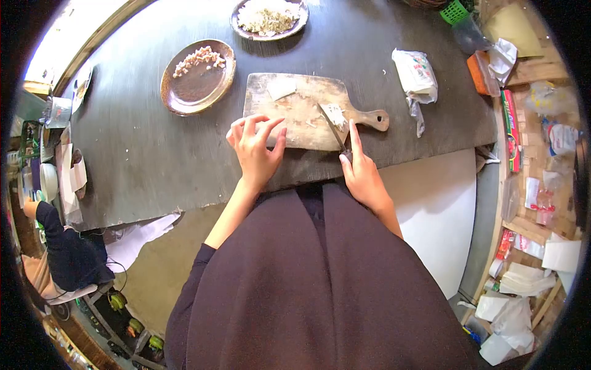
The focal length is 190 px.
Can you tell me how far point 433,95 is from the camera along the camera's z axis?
1.215ft

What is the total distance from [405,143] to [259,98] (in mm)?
353

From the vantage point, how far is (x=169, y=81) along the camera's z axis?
1.081 feet

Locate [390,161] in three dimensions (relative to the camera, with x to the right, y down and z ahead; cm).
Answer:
(21.8, -5.1, 41.2)

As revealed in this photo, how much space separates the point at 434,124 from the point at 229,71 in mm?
527

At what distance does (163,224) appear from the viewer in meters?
1.06

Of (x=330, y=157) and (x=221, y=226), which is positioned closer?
(x=221, y=226)

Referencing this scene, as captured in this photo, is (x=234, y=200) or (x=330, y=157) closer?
(x=234, y=200)

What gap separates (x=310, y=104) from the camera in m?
0.37

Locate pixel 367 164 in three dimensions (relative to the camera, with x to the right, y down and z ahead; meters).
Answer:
(0.122, -0.033, 0.324)

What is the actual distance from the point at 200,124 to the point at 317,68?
0.949 feet

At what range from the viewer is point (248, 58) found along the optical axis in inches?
14.11

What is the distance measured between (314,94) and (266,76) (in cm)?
10.8

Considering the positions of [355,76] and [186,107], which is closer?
[186,107]

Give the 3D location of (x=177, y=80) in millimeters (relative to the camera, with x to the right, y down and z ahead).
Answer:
(-289, -245, 340)

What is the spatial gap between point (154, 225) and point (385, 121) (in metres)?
1.28

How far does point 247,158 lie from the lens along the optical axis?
31.9cm

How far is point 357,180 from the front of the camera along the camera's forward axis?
32.2 centimetres

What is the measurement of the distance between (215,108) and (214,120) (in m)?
0.03

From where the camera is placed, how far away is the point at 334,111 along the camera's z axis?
0.37m

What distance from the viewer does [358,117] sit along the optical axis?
1.237 feet
